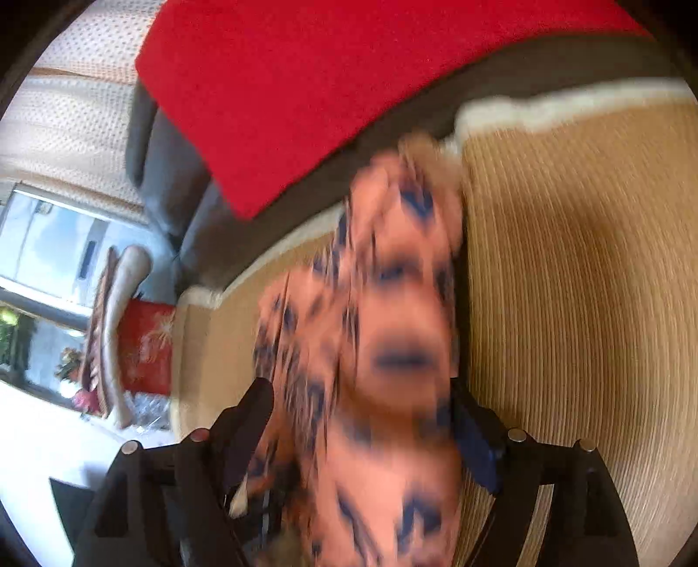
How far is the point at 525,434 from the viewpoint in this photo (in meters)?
0.066

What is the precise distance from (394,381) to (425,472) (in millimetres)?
35

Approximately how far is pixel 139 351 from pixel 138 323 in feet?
0.278

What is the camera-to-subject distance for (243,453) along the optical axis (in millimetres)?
74

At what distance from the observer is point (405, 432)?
0.083m

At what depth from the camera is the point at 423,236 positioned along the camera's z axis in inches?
4.46

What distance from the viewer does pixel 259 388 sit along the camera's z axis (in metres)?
0.096

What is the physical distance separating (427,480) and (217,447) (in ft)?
0.225

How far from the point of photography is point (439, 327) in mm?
98

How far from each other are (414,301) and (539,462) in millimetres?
75

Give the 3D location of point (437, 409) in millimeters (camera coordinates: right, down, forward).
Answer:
(30, 39, 87)

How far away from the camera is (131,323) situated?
1.922 feet

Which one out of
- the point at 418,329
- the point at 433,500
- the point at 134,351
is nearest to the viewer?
the point at 433,500

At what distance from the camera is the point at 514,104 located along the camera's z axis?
0.115 metres

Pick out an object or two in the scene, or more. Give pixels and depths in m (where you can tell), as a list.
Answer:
- cushion (589, 284)
- red box (144, 345): 0.614 m

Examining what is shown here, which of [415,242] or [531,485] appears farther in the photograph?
[415,242]

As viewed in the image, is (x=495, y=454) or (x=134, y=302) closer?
(x=495, y=454)

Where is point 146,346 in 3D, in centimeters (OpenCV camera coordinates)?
(-62.0, 13.8, 61.7)
